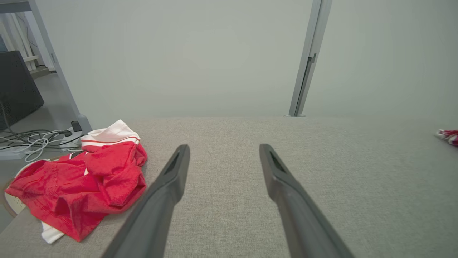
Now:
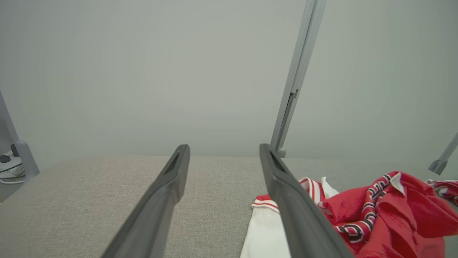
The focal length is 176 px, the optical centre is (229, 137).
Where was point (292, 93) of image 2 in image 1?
[310, 57]
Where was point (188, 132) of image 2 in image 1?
[213, 101]
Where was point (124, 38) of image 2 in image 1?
[155, 19]
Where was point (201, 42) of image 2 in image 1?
[221, 15]
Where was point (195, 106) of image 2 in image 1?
[219, 76]
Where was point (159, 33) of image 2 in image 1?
[183, 11]
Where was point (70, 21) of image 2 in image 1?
[111, 8]
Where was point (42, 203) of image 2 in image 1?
hidden
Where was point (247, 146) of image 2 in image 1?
[267, 112]
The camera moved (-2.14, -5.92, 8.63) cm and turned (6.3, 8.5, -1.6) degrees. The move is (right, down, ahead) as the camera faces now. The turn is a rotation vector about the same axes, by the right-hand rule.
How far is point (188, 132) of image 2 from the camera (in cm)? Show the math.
In image 1: (213, 101)
Lens distortion: small
Corrected for the turn = (213, 101) rotated by (-6.3, -8.5, 1.6) degrees = (187, 119)
Parallax in y = 119 - 132 = -13 px
Pixels from centre = 119 - 137 = -18 px
Depth = (focal length · move down - pixels from centre · move ahead) / parallax = (176 · (-5.92) - (-18) · 8.63) / (-13) = (-1041.92 - (-155.34)) / (-13) = -886.58 / (-13) = 68.2 cm
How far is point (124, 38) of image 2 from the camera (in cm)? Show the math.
In image 1: (155, 19)
Lens distortion: small
Corrected for the turn = (155, 19) rotated by (-6.3, -8.5, 1.6) degrees = (132, 36)
Parallax in x = 132 - 124 = 8 px, too small to triangulate
Estimated depth ≈ 52.1 cm
